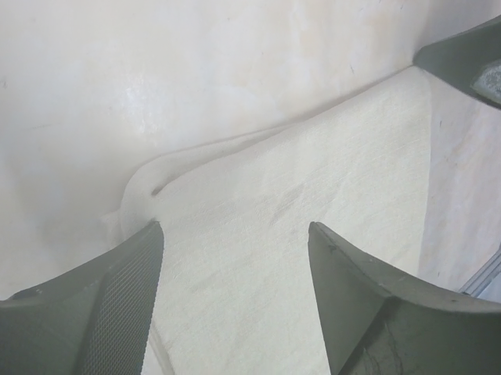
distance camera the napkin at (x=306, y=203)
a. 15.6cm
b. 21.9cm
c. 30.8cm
b
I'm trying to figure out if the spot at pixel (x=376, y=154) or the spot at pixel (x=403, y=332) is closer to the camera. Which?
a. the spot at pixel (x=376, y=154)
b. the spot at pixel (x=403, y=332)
b
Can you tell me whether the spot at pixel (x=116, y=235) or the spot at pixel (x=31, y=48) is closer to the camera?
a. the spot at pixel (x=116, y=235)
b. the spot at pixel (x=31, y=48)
b
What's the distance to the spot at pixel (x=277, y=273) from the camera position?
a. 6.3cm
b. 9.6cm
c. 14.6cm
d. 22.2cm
d
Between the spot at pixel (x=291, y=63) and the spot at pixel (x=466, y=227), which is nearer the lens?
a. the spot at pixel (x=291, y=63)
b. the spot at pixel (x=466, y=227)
a
